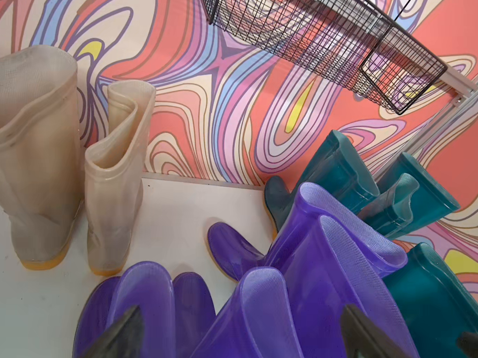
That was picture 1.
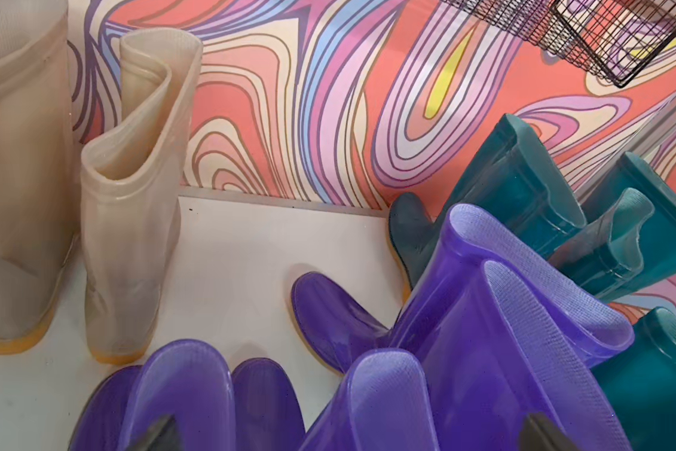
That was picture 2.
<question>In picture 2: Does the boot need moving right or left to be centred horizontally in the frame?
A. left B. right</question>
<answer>B</answer>
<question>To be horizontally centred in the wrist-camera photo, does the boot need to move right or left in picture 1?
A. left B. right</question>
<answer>B</answer>
